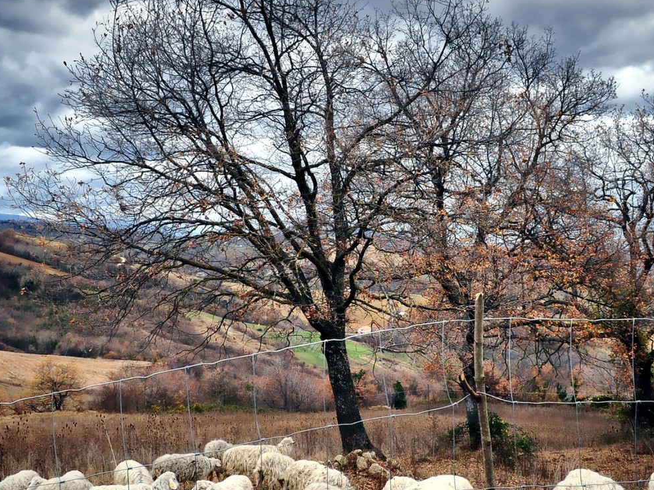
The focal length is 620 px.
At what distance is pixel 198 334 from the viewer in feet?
48.5

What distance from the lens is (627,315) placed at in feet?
60.1

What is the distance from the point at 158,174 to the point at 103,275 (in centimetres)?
246

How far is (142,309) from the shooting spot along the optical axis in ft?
44.6

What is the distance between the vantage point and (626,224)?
872 inches

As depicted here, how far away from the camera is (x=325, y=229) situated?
544 inches

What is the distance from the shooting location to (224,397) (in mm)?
16141

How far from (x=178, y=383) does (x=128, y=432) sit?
2.94 metres

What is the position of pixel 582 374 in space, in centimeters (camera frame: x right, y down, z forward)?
(478, 244, 1176)

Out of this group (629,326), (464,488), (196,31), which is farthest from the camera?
(629,326)

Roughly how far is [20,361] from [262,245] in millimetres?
11304

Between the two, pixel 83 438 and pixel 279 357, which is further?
pixel 279 357

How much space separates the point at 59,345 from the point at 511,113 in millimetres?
16655

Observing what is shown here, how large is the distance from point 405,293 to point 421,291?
910 mm

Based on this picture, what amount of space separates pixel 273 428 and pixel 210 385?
2038mm

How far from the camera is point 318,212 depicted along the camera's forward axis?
44.2 ft

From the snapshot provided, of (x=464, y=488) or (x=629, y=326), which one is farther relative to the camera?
(x=629, y=326)

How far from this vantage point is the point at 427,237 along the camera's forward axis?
551 inches

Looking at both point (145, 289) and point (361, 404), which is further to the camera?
point (361, 404)

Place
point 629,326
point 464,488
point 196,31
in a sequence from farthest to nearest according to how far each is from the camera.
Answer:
point 629,326, point 196,31, point 464,488

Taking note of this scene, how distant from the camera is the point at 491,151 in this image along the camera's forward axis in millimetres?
17723

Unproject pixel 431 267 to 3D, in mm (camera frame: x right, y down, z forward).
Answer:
(2508, 569, 15127)

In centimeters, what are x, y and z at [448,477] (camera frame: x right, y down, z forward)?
(151, 291, 766)
